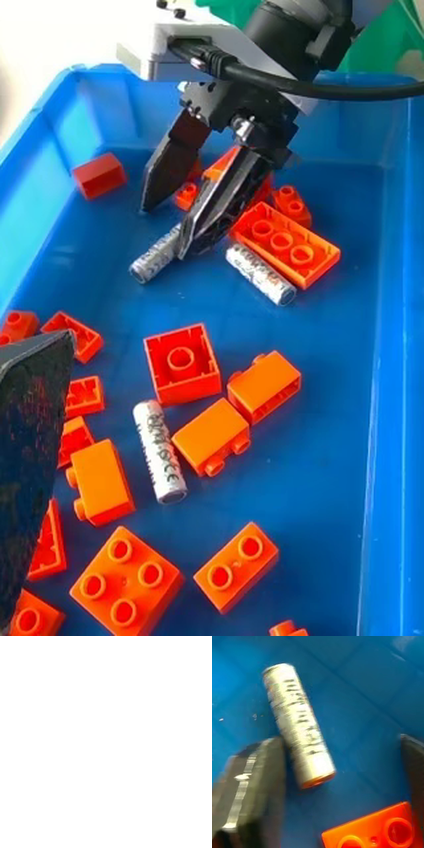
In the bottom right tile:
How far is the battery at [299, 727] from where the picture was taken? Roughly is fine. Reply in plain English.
Depth: 10 cm.
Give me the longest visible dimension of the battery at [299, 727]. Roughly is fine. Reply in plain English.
About 5 cm, I think.
